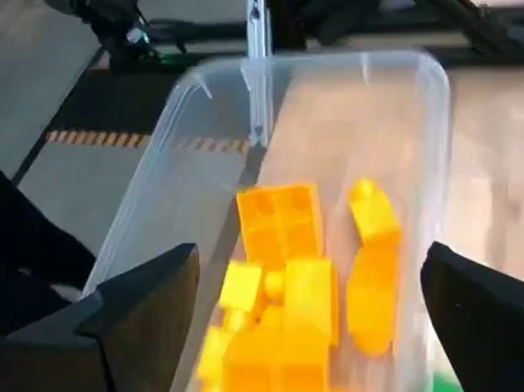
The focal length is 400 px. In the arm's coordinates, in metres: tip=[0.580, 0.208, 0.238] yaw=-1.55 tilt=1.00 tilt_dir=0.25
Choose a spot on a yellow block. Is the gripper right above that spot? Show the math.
Yellow block: pixel (280, 223)
Where the gripper would land: (396, 385)
Error right in the image ≈ -0.070 m
Error up in the image ≈ 0.119 m
Image right, in the arm's axes = (cos(yaw), sin(yaw)) = (cos(-1.55), sin(-1.55)) = (0.021, -1.000)
Image up, in the arm's axes = (-sin(yaw), cos(yaw)) = (1.000, 0.021)
Move = error right * image right + error up * image up = -0.070 * (0.021, -1.000) + 0.119 * (1.000, 0.021) = (0.118, 0.072) m
Target = tip + move = (0.580, 0.208) + (0.118, 0.072) = (0.698, 0.280) m
Distance to move = sqrt(0.118^2 + 0.072^2) = 0.138 m
Lined up (within 0.02 m)? 0.138 >= 0.02, so no
